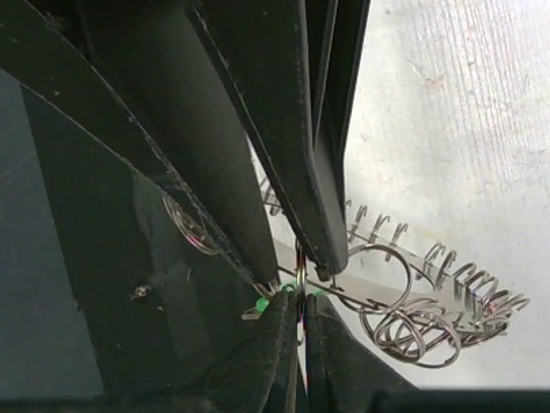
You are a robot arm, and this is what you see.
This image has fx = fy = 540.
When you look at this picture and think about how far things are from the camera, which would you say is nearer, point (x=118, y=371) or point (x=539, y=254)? point (x=539, y=254)
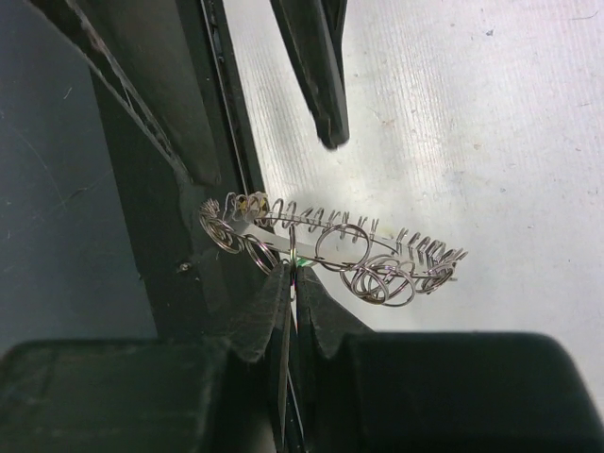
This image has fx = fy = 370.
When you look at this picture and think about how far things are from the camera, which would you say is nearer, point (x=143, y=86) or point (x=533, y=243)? point (x=143, y=86)
